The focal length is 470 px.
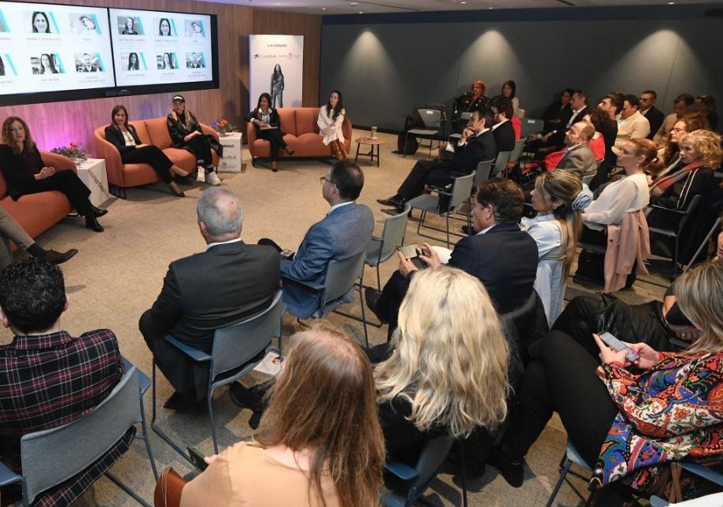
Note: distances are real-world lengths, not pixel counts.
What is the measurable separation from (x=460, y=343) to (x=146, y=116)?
800 cm

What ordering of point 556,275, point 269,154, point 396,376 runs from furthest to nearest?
point 269,154, point 556,275, point 396,376

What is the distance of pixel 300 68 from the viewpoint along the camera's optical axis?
34.0 ft

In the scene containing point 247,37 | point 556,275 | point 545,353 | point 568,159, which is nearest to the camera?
point 545,353

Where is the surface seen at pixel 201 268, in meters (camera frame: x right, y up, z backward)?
(-0.76, -0.07, -2.20)

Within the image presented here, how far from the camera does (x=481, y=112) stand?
6.00 meters

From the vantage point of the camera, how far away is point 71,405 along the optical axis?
5.35 feet

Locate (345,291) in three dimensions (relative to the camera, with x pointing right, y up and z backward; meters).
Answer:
(-0.11, -0.25, -3.19)

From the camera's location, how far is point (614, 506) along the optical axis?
7.88ft

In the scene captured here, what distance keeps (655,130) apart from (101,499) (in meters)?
9.32

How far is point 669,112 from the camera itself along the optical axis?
29.6 ft

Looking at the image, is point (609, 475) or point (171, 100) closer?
point (609, 475)

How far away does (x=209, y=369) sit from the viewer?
7.71 feet

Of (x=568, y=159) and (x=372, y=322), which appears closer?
(x=372, y=322)

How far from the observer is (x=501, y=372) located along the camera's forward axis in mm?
1783

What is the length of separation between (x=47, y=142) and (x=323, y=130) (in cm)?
435

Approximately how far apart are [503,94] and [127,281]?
7764 millimetres

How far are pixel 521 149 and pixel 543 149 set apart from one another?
1.34 feet

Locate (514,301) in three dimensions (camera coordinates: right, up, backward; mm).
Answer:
(795, -248, -2566)

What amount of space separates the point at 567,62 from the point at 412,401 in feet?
32.5

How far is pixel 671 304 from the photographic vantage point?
2631 millimetres

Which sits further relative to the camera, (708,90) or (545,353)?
(708,90)

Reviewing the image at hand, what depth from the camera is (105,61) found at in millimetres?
7030
